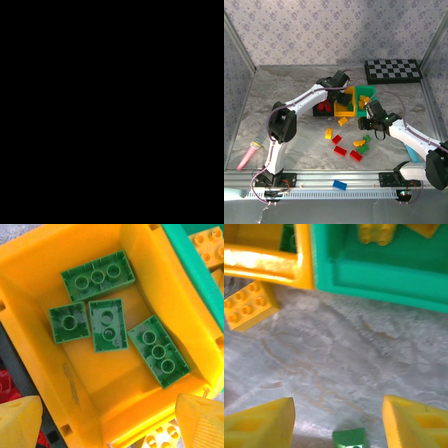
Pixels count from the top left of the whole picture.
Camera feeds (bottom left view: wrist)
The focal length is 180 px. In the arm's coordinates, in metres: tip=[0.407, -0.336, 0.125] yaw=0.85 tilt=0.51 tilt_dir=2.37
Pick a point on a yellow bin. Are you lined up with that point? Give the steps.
Yellow bin: pixel (37, 266)
Where the gripper would land: (104, 375)
Gap right in the picture: about -0.051 m
Gap up in the picture: about 0.092 m
Picture right, in the arm's axes = (cos(yaw), sin(yaw)) = (cos(0.85), sin(0.85)) = (0.660, 0.751)
Picture up, in the arm's axes = (-sin(yaw), cos(yaw)) = (-0.751, 0.660)
Move = gap right * picture right + gap up * picture up = -0.051 * (0.660, 0.751) + 0.092 * (-0.751, 0.660) = (-0.103, 0.022) m
Goal = tip + move = (0.407, -0.336) + (-0.103, 0.022) = (0.304, -0.314) m
Length of the move = sqrt((-0.103)^2 + 0.022^2) = 0.105 m
Lined up (within 0.02 m)? 0.105 >= 0.02, so no
